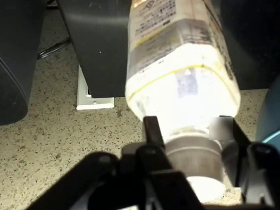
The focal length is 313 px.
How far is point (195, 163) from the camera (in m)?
0.146
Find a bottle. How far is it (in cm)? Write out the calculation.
Pixel: (179, 46)
Endpoints: (125, 93), (231, 63)
Size in the image = √((231 − 125)² + (93 − 63)²) = 110 px
Actual size ≈ 6.6 cm
Distance = focal length × actual size ÷ size in the image = 313 × 6.6 ÷ 110 = 18.8 cm
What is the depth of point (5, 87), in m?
0.435
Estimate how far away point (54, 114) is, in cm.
57.0
